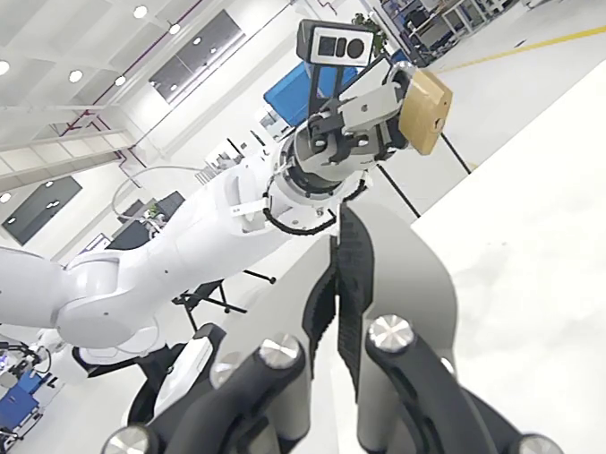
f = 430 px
How wide is the padlock where the fingers would close on it? A rough figure will do.
Answer: 3 cm.
how big is the padlock lengthwise
A rough figure will do.
Answer: 5 cm.
How far from the camera would you say the padlock is? A rough figure will do.
Answer: 28 cm.
